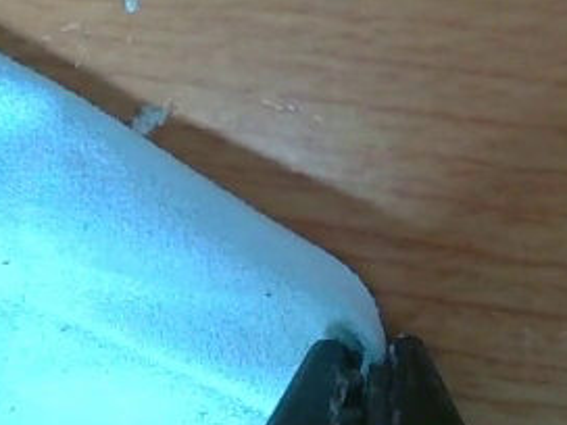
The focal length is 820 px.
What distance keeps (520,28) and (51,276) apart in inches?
2.53

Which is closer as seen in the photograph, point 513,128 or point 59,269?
point 513,128

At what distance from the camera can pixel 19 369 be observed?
11.6cm

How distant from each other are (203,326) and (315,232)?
1.8cm

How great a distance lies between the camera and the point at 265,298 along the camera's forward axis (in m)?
0.097

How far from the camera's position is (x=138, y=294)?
0.103 m

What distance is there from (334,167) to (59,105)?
0.033 metres

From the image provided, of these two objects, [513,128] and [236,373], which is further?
[236,373]

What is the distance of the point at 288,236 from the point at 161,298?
0.018 m

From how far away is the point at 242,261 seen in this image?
9.6cm

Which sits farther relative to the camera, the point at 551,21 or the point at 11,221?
the point at 11,221

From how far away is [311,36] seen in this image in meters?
0.086

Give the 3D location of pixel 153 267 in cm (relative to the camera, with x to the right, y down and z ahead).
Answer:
(-1.5, 0.6, 10.0)

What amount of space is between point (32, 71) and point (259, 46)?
0.029m

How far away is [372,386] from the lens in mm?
90

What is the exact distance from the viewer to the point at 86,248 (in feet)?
0.334

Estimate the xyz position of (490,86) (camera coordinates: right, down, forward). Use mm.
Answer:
(21, -13, 81)

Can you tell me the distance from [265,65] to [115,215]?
0.085 feet

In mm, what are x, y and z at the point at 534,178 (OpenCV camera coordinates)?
(26, -4, 84)

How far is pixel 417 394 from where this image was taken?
3.12 inches

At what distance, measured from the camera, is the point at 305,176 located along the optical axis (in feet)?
0.304
